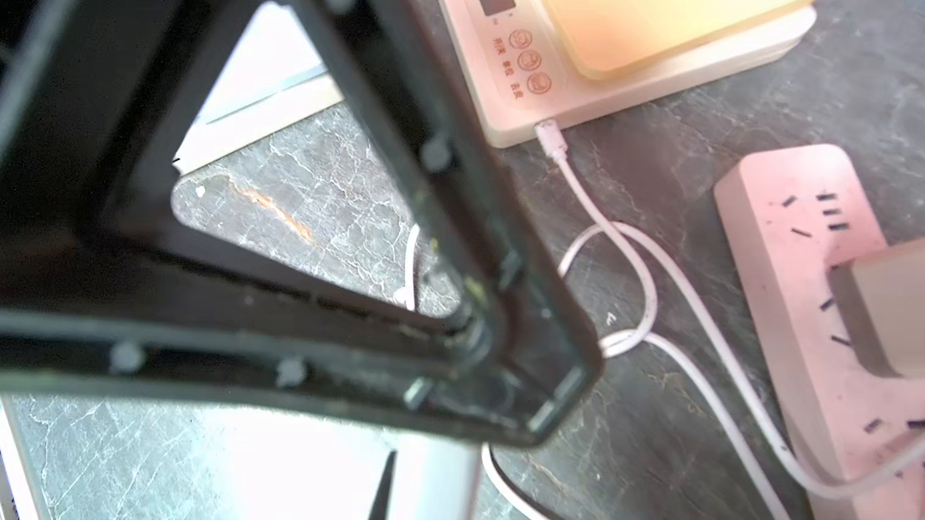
Query: If the gripper stays where it is, which is farther from its fingertips, the electronic scale @ <625, 8> or the white plug @ <434, 494>?
Result: The electronic scale.
Query: Does a move to the right take the gripper away from the small plug @ <548, 131>? (Y/N)
Result: N.
Query: Does sliding the white plug @ <434, 494> across to the small plug @ <548, 131> bring it closer to the camera or take it farther from the camera?
Result: Farther.
